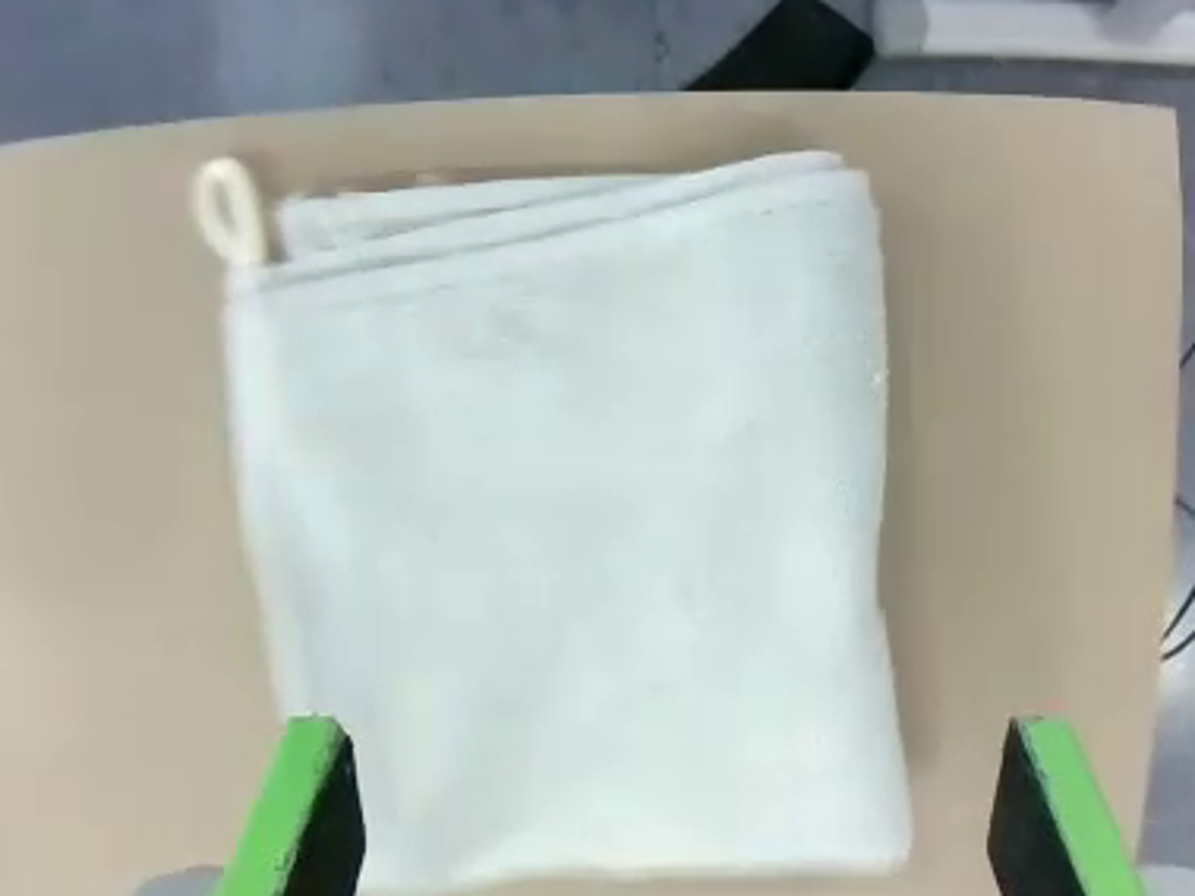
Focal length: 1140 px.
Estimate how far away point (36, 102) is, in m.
1.274
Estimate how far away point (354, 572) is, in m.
0.289
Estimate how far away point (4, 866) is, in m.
0.360
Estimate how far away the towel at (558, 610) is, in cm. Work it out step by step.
Real span ≈ 18.4 cm
Endpoints: (536, 181), (572, 871)
Span in the image = √((572 - 536)² + (871 - 181)²) = 691 px
Depth = focal length · real span / span in the image = 1140 · 18.4 / 691 = 30.4 cm
